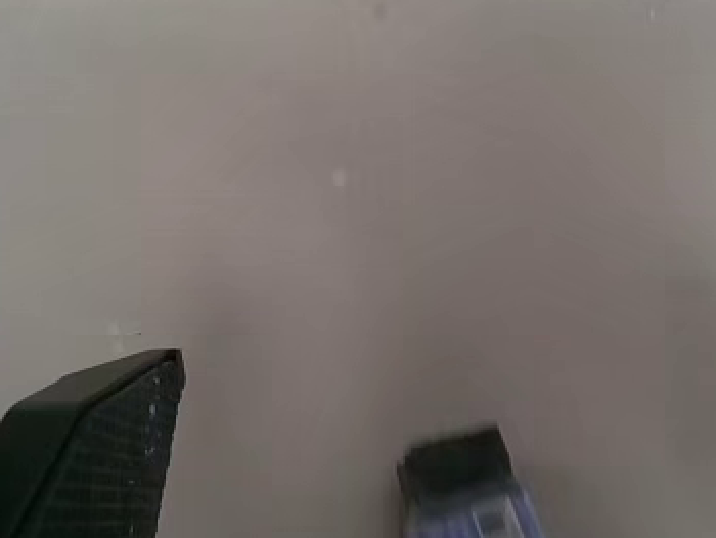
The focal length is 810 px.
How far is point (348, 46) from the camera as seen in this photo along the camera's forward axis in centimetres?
16.3

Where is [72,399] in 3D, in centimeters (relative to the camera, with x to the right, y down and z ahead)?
(-2.7, 1.2, 7.7)

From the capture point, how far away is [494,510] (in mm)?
111

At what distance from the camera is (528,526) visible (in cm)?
10.9

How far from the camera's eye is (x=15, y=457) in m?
0.069

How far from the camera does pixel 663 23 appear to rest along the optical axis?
0.161 meters

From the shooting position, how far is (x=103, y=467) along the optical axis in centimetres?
7.7

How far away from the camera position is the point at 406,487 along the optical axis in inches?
4.56

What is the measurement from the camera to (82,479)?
72 mm

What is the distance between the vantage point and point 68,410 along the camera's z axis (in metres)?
0.075
